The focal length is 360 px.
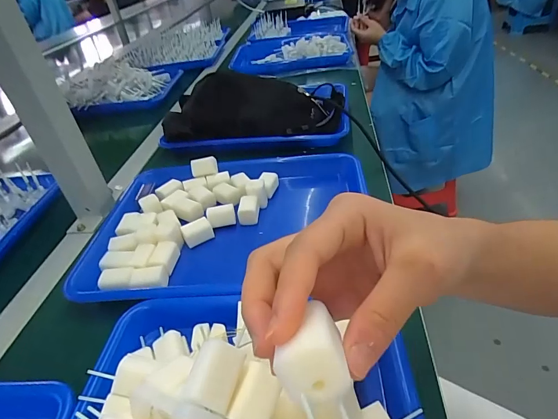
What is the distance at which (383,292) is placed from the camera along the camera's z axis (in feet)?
0.51

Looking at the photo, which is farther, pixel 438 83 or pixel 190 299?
pixel 438 83

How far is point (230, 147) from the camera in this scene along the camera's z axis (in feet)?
2.03

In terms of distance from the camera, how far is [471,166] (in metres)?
1.37

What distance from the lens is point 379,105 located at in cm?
125.8

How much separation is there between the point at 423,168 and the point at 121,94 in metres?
1.03

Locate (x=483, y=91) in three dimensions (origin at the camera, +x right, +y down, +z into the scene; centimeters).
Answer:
(69.5, -40.1, 123.5)

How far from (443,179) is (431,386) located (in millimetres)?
1264

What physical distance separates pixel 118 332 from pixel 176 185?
0.778 ft

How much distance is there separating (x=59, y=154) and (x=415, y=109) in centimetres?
109.0

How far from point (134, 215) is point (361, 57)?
1.18m

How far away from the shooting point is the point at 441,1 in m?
1.04

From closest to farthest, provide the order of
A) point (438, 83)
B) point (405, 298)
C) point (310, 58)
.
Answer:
point (405, 298) < point (310, 58) < point (438, 83)

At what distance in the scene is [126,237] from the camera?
434 mm

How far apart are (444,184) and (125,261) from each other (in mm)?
1303

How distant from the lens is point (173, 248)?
0.41 meters

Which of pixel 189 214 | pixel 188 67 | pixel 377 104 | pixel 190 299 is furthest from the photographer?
pixel 377 104

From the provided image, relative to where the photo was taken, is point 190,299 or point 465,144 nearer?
point 190,299

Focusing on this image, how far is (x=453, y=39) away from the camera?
1.05 metres

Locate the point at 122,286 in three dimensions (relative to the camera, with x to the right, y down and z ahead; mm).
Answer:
(-162, 80, 376)

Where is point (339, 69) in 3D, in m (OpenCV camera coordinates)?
(0.153, -0.353, 0.919)

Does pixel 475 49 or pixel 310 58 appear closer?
pixel 310 58

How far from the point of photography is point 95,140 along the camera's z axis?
3.139 ft
